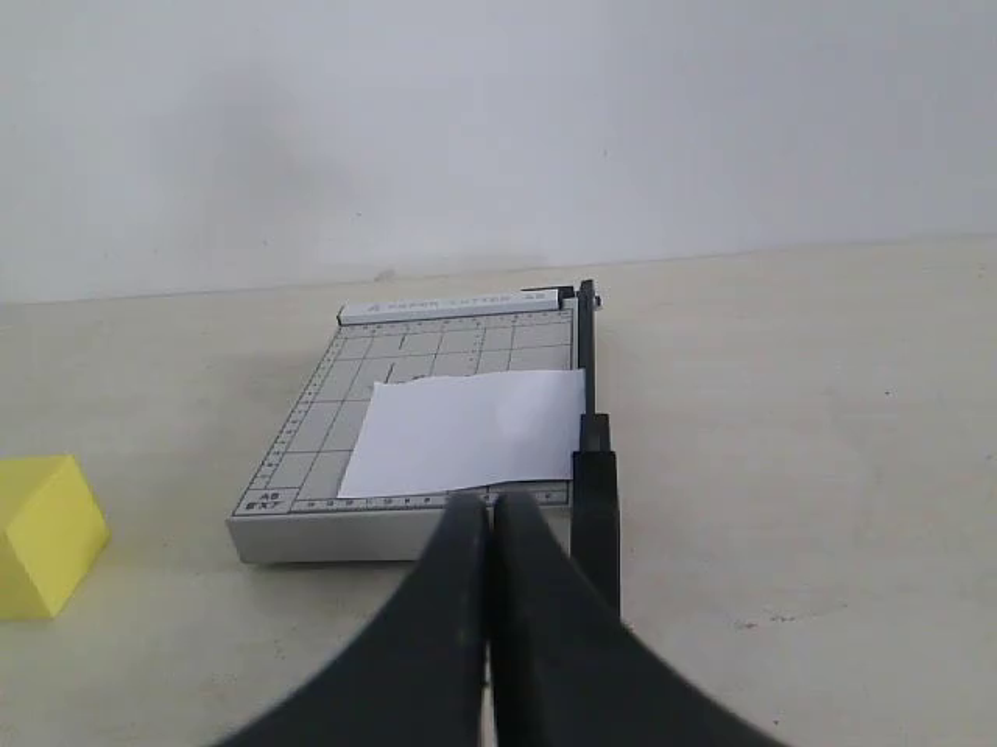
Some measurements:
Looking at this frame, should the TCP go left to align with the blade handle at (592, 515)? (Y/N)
N
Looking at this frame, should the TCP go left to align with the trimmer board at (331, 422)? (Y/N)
Y
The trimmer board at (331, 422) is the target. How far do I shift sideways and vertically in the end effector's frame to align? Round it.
It's 4 inches to the left and 5 inches down in the gripper's frame.
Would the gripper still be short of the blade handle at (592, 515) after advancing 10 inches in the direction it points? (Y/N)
N
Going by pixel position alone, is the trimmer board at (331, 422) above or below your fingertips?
The trimmer board at (331, 422) appears above the fingertips in the photo.
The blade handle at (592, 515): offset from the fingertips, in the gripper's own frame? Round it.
In the gripper's frame, the offset from the fingertips to the blade handle at (592, 515) is 2 inches to the right, 4 inches down and 7 inches forward.
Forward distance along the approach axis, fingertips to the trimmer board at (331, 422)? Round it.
That'd be 12 inches.
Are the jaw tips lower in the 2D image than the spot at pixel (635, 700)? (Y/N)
N.
